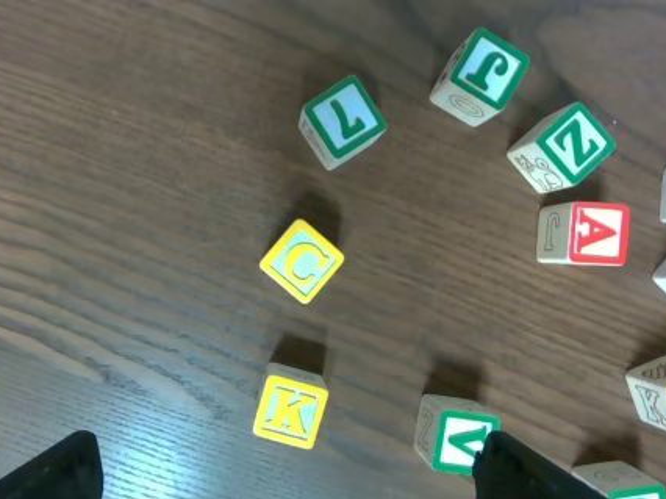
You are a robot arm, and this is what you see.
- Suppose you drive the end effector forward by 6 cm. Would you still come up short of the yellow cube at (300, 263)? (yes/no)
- Yes
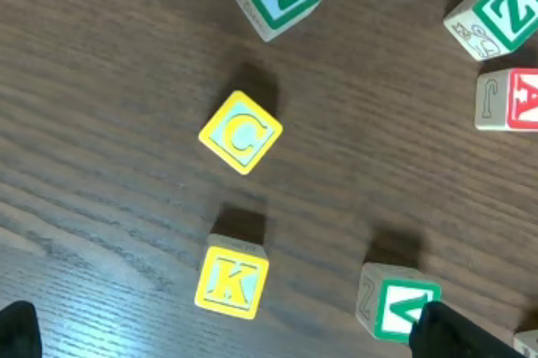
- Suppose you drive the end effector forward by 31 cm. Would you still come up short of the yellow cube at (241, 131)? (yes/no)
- No
